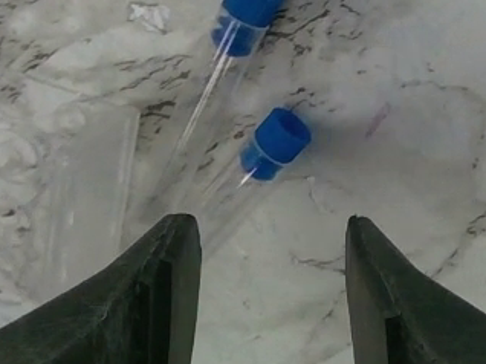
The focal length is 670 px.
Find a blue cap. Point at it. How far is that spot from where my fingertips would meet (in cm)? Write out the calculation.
Where the fingertips would meet: pixel (270, 232), depth ≈ 14.9 cm
Blue cap: pixel (283, 135), depth ≈ 16.6 cm
Ahead = object depth - fingertip depth = 16.6 - 14.9 = 1.7 cm
Right of the fingertips ≈ 0.3 cm
Down from the fingertips ≈ -2.2 cm
Distance = sqrt(ahead^2 + right^2 + down^2) = sqrt(1.7^2 + 0.3^2 + (-2.2)^2) = 2.8 cm
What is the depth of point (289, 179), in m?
0.18
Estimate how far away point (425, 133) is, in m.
0.17
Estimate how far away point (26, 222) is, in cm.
20.9
